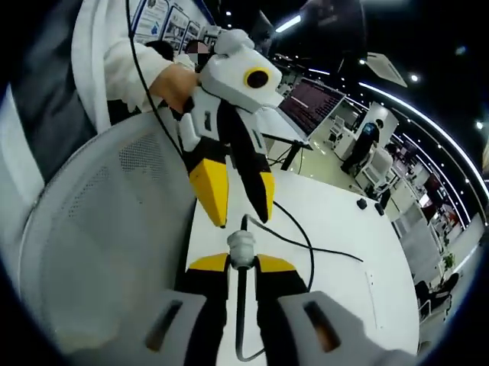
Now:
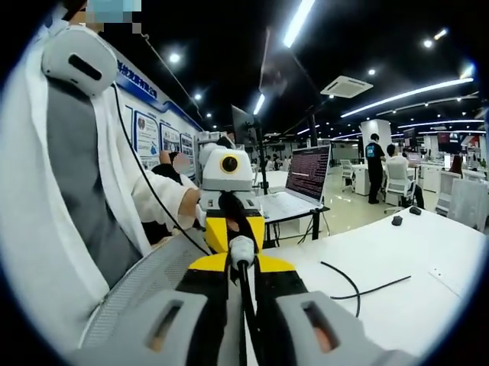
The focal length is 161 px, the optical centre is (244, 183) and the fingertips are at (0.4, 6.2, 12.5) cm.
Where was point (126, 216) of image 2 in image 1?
[89, 87]
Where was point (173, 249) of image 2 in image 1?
[135, 129]
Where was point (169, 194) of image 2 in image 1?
[148, 61]
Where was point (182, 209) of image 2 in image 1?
[158, 84]
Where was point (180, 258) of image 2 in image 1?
[141, 142]
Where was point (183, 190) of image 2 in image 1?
[166, 63]
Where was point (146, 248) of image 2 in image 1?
[104, 126]
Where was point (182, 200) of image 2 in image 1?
[160, 74]
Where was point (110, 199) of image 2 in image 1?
[75, 65]
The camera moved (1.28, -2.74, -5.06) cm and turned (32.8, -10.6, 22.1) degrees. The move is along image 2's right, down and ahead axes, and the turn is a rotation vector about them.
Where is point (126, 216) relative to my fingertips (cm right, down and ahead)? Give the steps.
Match in image 1: (89, 87)
Lens distortion: too large to triangulate
Depth by eye ~ 19.7 cm
Right of the camera ~ -18.4 cm
Down from the camera ~ 5.2 cm
Offset = (right, down, depth) - fingertips = (-18.4, 5.2, 19.7) - (0.4, 6.2, 12.5) = (-18.8, -1.0, 7.2) cm
Between the fingers? no
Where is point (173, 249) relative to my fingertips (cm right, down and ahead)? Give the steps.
Match in image 1: (135, 129)
Lens distortion: too large to triangulate
Depth by eye ~ 26.3 cm
Right of the camera ~ -13.5 cm
Down from the camera ~ 12.4 cm
Offset = (right, down, depth) - fingertips = (-13.5, 12.4, 26.3) - (0.4, 6.2, 12.5) = (-13.9, 6.2, 13.8) cm
Between the fingers? no
